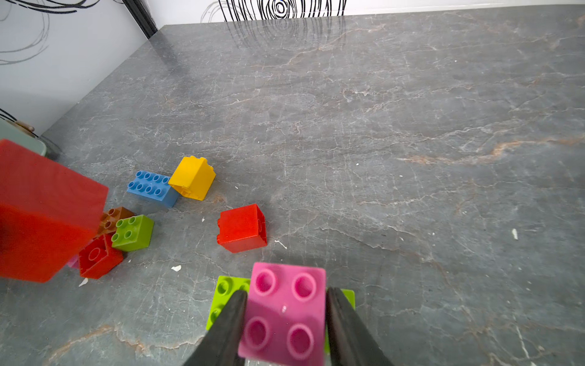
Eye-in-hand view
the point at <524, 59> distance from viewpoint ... 27 cm
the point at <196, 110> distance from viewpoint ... 36 cm
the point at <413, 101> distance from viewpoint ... 27 cm
